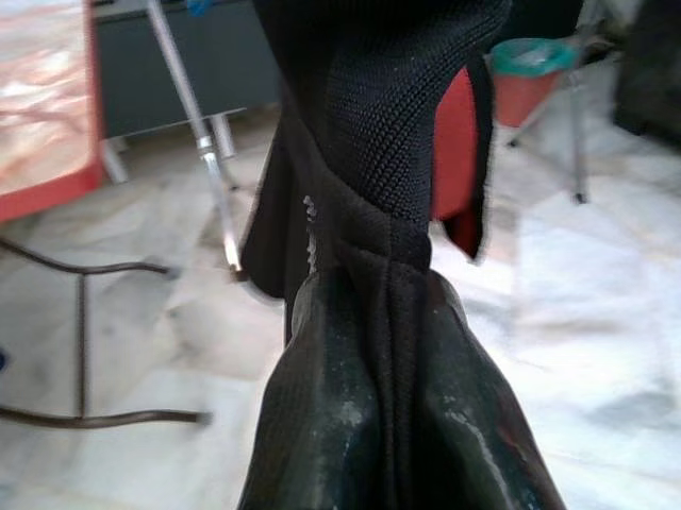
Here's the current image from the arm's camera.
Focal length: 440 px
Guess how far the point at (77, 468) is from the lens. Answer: 33.0 inches.
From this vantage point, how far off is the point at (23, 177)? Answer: 10.7 inches.
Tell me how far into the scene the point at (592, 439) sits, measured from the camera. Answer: 33.1 inches.
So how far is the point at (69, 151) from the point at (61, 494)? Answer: 32.2 inches.
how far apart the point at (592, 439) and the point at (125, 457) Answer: 36.2 inches.
